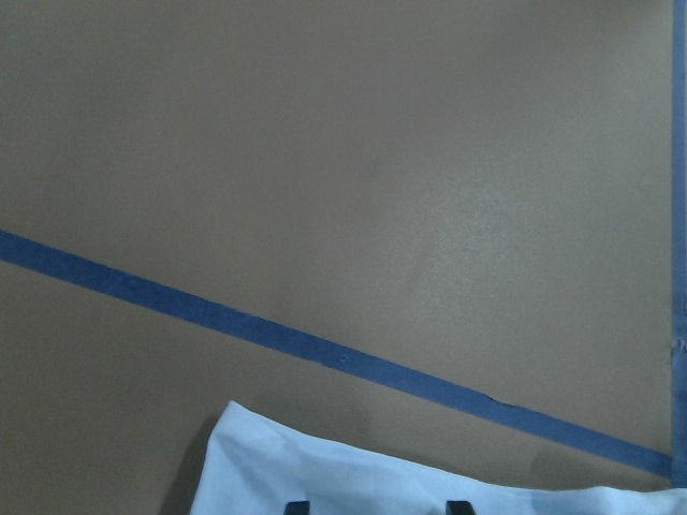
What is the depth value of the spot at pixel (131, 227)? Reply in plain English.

From where the picture was taken, the spot at pixel (131, 227) is about 193 mm away.

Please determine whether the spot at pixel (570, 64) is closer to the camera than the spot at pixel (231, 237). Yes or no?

No.

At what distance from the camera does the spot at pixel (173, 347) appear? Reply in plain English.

The camera is separated from the spot at pixel (173, 347) by 184 mm.

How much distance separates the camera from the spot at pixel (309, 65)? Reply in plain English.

The camera sees the spot at pixel (309, 65) at a depth of 241 mm.

